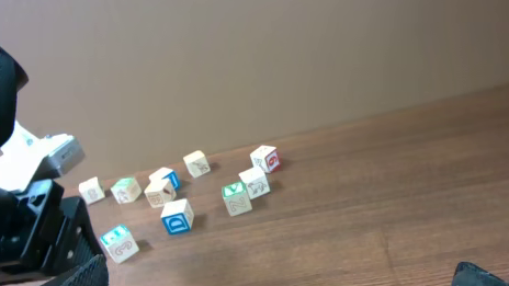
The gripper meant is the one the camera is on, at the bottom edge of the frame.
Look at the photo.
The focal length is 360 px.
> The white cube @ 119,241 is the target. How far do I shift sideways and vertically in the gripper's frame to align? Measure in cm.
Go 19.3 cm to the left and 20.6 cm down.
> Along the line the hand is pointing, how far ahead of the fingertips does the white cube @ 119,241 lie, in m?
That'd be 0.265 m.
